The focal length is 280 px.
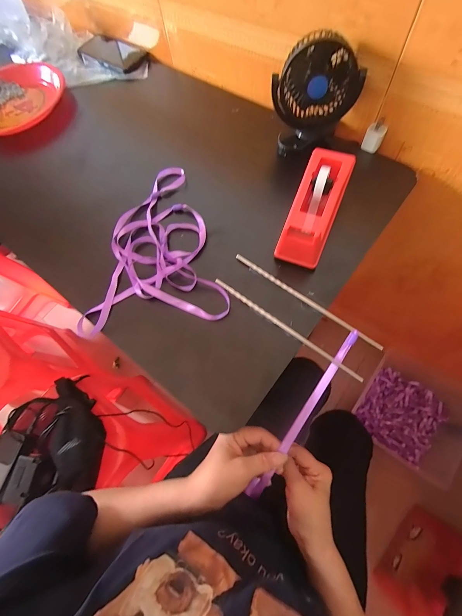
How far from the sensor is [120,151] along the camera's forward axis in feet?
1.663

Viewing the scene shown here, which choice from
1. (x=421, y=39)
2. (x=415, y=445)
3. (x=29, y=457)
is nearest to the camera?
(x=421, y=39)

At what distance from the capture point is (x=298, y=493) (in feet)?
1.181

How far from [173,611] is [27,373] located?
29.27 inches

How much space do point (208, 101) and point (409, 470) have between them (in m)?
1.161

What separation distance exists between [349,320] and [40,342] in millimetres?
1265

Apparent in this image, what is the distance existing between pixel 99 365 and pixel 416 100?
1228mm

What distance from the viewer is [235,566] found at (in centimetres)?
28.2

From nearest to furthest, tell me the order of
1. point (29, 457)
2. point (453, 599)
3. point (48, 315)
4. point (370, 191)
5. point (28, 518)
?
1. point (28, 518)
2. point (370, 191)
3. point (29, 457)
4. point (453, 599)
5. point (48, 315)

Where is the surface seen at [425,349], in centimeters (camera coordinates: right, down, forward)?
(62.6, 13.4, 90.9)

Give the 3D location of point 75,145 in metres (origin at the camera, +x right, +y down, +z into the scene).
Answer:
(-0.299, -0.313, 0.545)

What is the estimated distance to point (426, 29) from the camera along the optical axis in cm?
34.8

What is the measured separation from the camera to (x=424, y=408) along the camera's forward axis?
956 millimetres

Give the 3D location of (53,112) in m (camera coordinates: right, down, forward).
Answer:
(-0.387, -0.426, 0.617)

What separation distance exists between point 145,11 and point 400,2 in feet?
2.541

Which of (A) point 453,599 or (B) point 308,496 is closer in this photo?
(B) point 308,496

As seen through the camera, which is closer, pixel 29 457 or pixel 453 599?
pixel 29 457

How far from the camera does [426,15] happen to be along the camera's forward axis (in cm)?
34.0

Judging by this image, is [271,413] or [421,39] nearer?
[421,39]

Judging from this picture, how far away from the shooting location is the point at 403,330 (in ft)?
2.907

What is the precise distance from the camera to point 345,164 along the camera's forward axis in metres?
0.378

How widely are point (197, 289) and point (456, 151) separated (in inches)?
17.44

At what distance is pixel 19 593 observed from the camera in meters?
0.211
